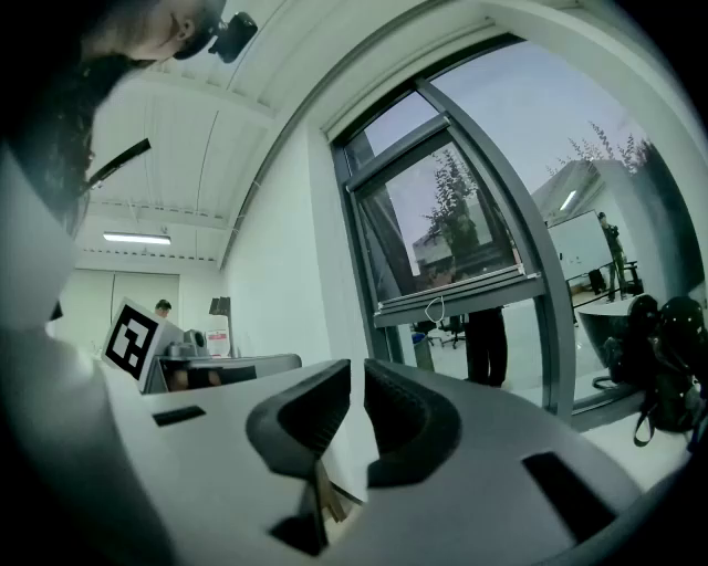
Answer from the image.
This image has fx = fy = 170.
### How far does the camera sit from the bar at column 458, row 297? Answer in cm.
59.6

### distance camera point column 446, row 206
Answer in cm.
66.7

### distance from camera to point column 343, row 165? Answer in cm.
115.8

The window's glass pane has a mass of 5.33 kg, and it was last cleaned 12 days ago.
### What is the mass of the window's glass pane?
The window's glass pane has a mass of 5.33 kg.

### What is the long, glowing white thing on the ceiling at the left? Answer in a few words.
A ceiling light

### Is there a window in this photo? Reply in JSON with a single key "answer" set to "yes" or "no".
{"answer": "yes"}

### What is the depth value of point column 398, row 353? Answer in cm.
93.0

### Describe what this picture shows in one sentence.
A fisheye view from a gripper with black fingers shows a white room with a large dark-framed window, a person leaning in at the upper left, and a black-and-white square marker on the left.

